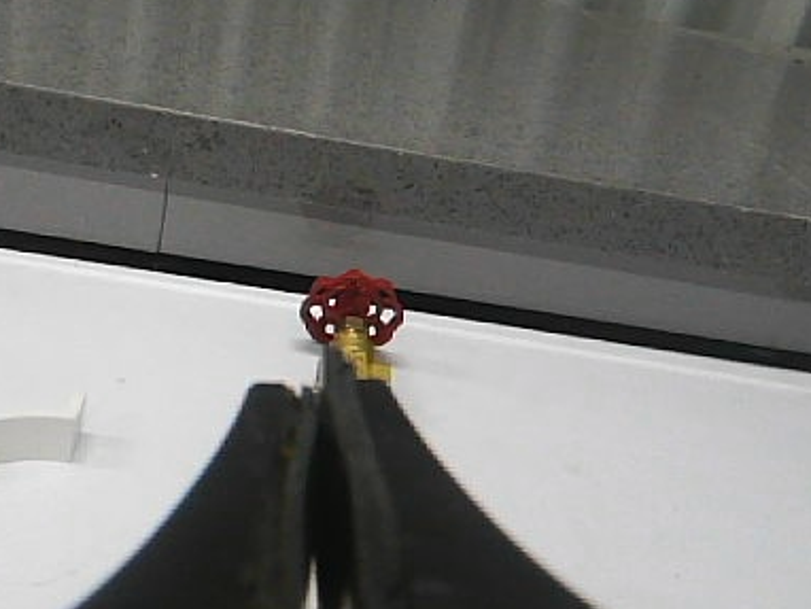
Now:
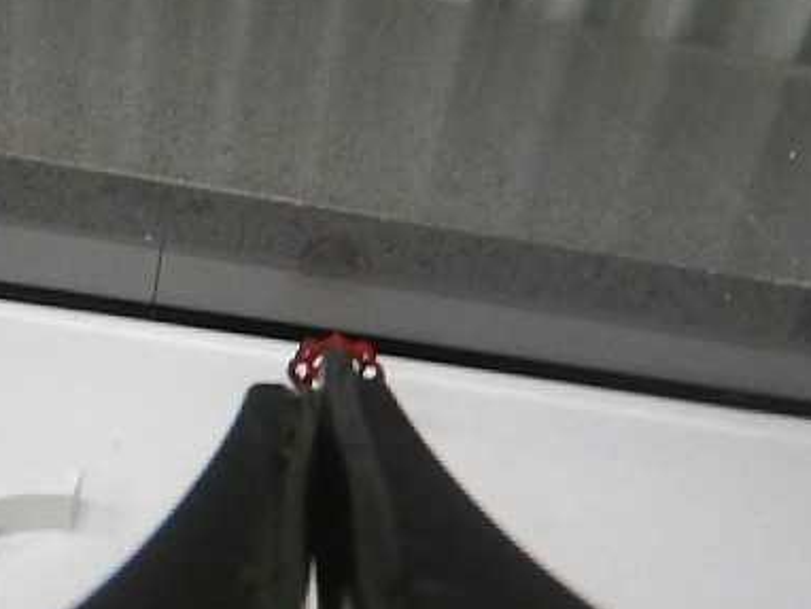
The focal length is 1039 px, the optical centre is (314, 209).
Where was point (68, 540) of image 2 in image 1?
[69, 471]
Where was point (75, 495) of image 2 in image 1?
[76, 423]
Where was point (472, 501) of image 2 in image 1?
on the gripper
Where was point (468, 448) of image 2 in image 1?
[490, 391]
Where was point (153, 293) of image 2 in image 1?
[158, 241]
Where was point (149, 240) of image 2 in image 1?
[155, 180]
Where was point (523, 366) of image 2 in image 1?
[544, 317]
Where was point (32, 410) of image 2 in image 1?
[31, 345]
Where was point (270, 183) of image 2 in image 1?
[281, 119]
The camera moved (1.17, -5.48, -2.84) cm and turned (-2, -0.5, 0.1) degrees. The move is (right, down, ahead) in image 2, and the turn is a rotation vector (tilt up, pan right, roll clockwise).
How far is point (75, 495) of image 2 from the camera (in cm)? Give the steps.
Match in image 1: (76, 423)
Lens distortion: small
With the camera's turn undone = (76, 423) rotated by (2, 0.5, -0.1) degrees = (87, 385)
Parallax in y = 385 − 495 = -110 px
Pixels from centre = 385 − 209 = 176 px
Depth = (focal length × move down − pixels from centre × move ahead) / parallax = (1039 × (-5.48) − 176 × (-2.84)) / (-110) = (-5693.72 − (-499.84)) / (-110) = -5193.88 / (-110) = 47.2 cm
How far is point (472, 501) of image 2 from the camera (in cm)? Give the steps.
Match in image 1: it moves with the camera, so can't triangulate
Depth ≈ 9.2 cm
